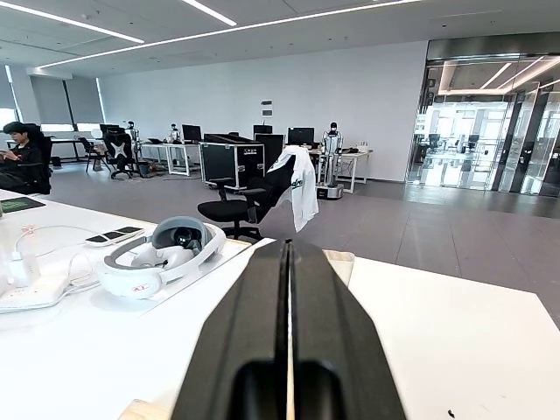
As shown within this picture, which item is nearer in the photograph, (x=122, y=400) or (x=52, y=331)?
(x=122, y=400)

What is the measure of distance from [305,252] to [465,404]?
15.45 inches

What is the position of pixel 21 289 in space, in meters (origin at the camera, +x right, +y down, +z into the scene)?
(-0.487, 0.110, 0.483)

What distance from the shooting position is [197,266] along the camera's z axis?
1.909 feet

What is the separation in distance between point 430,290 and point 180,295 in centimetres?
50.9

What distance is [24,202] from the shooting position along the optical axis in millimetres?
947

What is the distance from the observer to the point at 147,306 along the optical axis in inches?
18.38

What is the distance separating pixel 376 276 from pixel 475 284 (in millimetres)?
218

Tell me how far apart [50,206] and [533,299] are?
4.584ft

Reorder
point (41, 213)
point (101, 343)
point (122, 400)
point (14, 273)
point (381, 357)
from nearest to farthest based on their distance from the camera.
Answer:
point (381, 357)
point (122, 400)
point (101, 343)
point (14, 273)
point (41, 213)

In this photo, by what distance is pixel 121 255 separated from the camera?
19.68 inches

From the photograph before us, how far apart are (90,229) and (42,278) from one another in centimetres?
28.7

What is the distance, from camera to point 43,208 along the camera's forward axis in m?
0.90

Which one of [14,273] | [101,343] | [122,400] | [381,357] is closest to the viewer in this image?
[381,357]

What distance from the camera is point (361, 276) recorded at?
600 millimetres

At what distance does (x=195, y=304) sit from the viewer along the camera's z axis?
0.48 meters

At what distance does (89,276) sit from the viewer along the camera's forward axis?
1.793 ft

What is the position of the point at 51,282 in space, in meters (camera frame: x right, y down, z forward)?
(-0.451, 0.102, 0.508)

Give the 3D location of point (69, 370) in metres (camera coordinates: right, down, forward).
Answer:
(-0.277, 0.181, 0.337)

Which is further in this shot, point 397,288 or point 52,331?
point 397,288

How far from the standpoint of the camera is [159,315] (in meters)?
0.45

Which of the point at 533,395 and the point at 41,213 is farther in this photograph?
the point at 41,213

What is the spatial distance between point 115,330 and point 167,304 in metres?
0.09
